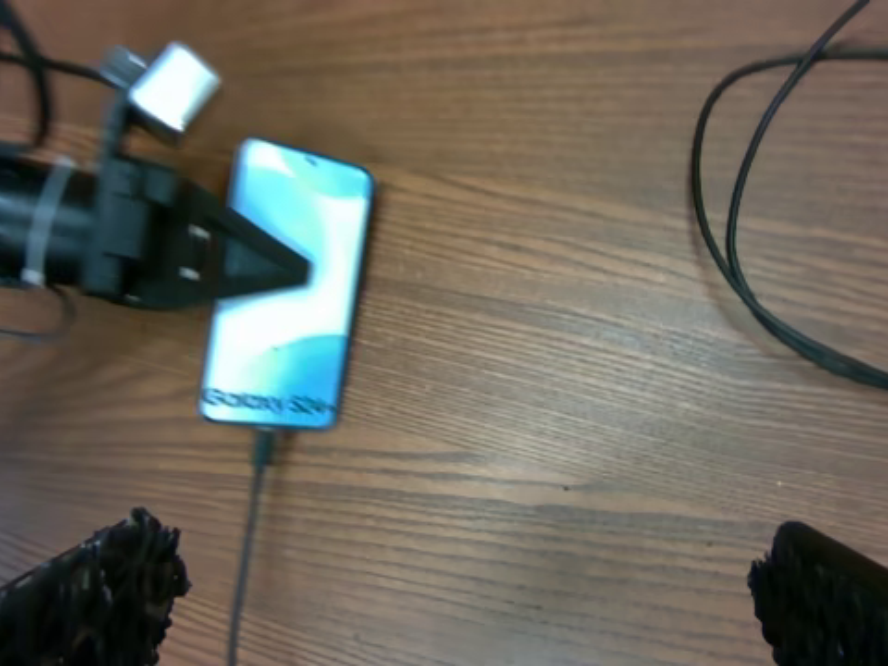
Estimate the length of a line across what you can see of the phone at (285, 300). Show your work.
Real size ≈ 15.6 cm
Edge pixels: (268, 424), (307, 152)
Size in the image = √((307 - 268)² + (424 - 152)²) = 275 px
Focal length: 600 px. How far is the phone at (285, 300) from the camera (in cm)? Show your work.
Depth = focal length · real size / size in the image = 600 · 15.6 / 275 = 34.0 cm
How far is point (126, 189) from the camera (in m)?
0.264
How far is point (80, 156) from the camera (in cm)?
43.3
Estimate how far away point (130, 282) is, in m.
0.287
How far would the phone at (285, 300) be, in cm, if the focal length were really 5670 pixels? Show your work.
Depth = focal length · real size / size in the image = 5670 · 15.6 / 275 = 321.6 cm
